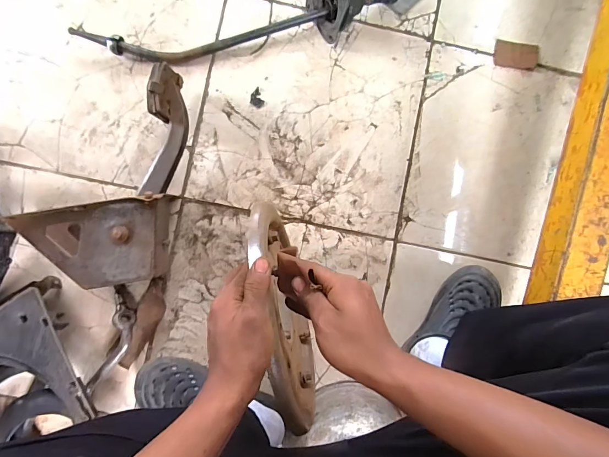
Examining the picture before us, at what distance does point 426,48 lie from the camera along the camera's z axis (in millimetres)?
648

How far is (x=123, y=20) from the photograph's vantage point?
2.171 feet

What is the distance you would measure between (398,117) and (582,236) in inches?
14.35

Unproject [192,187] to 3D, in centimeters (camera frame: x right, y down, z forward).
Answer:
(-20.4, -7.5, 66.6)

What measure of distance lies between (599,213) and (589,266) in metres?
0.081

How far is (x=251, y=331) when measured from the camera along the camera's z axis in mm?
318

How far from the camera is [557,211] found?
52.2 centimetres

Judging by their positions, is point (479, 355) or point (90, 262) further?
point (90, 262)

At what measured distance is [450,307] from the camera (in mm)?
583

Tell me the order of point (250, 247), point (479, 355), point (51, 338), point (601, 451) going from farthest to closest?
point (51, 338), point (479, 355), point (250, 247), point (601, 451)

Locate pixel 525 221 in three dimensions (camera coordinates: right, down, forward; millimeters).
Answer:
(429, -14, 641)

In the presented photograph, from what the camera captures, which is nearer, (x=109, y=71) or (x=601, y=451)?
(x=601, y=451)

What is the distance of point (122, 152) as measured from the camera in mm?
668

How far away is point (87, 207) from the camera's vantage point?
58.2 cm

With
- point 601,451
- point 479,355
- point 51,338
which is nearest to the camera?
point 601,451

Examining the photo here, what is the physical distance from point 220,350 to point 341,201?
1.309ft

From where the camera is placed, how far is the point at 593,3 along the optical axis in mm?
625

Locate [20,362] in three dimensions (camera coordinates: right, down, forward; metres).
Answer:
(-0.461, 0.219, 0.614)

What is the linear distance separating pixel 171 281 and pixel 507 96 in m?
0.730

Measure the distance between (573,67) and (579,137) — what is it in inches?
8.92

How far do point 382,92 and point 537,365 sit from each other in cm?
51.6

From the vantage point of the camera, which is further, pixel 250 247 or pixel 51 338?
pixel 51 338

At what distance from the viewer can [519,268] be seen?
641mm
